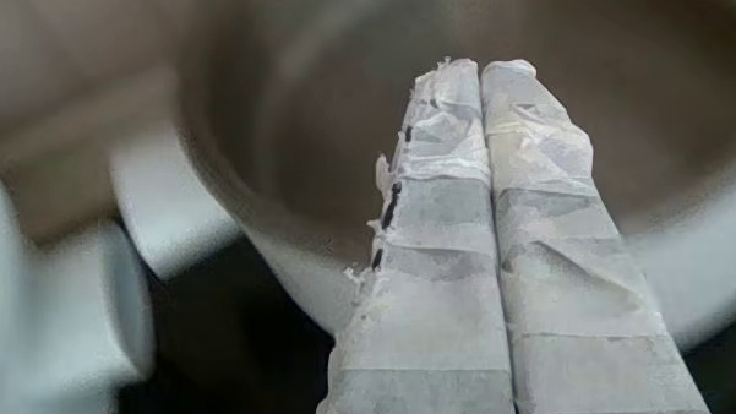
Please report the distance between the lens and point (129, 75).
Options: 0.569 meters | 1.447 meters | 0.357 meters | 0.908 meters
0.569 meters
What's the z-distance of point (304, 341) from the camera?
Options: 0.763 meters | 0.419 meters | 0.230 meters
0.419 meters
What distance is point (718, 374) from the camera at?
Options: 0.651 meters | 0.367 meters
0.367 meters
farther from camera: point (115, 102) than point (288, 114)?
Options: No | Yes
Yes
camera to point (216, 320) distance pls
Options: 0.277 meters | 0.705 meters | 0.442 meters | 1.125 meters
0.442 meters
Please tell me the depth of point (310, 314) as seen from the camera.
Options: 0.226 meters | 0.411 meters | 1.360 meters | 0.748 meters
0.411 meters
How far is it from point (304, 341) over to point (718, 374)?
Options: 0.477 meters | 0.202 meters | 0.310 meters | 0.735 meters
0.202 meters
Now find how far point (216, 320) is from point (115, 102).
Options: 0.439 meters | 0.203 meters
0.203 meters
